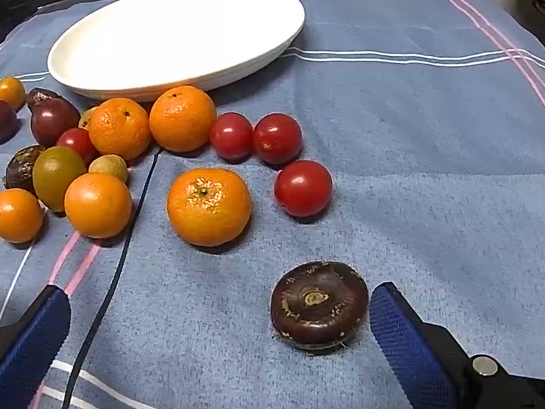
**Which is the more faraway one, the white plate near (207,33) or the red tomato near (304,186)?**
The white plate.

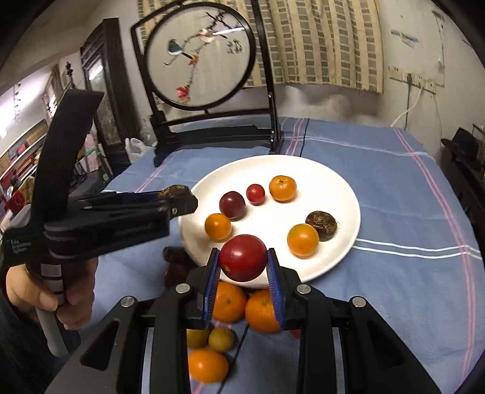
**Which is the more faraway one, the white plate near (322,189) or the orange near (260,312)?**
The white plate.

